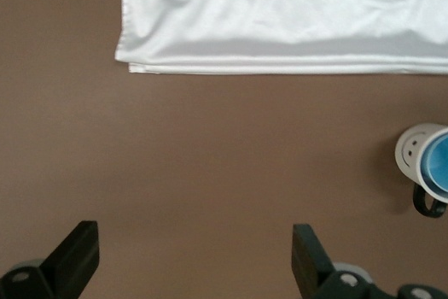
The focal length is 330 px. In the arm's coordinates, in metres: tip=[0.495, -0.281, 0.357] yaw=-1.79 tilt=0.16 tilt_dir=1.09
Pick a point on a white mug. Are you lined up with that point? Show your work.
White mug: at (445, 157)
Where the gripper would land: (246, 142)
Error right in the image ≈ 0.258 m
Error up in the image ≈ -0.010 m
Image right, in the arm's axes = (cos(yaw), sin(yaw)) = (cos(-1.79), sin(-1.79)) = (-0.217, -0.976)
Image up, in the arm's axes = (-sin(yaw), cos(yaw)) = (0.976, -0.217)
Move = error right × image right + error up × image up = 0.258 × (-0.217, -0.976) + (-0.010) × (0.976, -0.217) = (-0.066, -0.250) m
Goal = tip + move = (0.495, -0.281) + (-0.066, -0.250) = (0.429, -0.531) m
Distance to move = √((-0.066)² + (-0.250)²) = 0.259 m
Lined up (within 0.02 m)? 0.259 ≥ 0.02, so no
